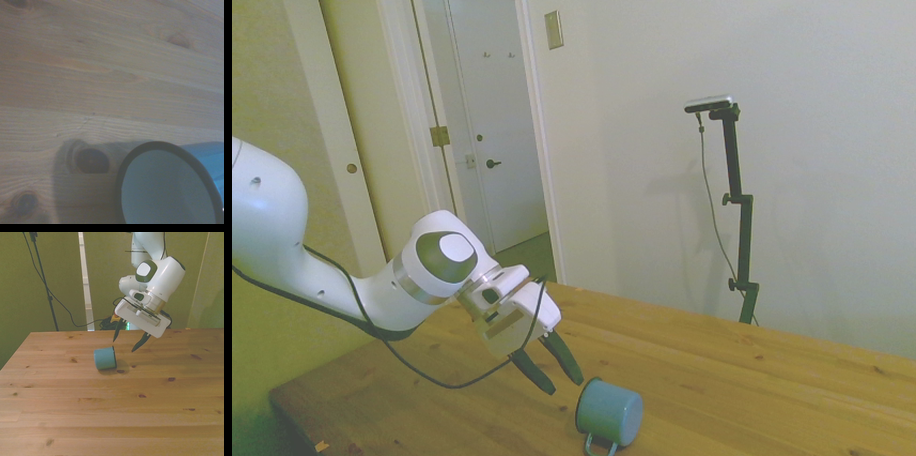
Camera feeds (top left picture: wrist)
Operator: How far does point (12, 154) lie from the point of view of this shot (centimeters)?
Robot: About 18.8 cm.
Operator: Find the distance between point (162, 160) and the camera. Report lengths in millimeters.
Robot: About 197 mm.
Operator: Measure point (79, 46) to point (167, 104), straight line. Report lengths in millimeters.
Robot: About 107 mm.
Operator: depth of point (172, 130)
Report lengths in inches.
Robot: About 11.2 in.
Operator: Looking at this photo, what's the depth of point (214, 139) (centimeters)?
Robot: About 31.8 cm.
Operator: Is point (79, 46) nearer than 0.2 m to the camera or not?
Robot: No.
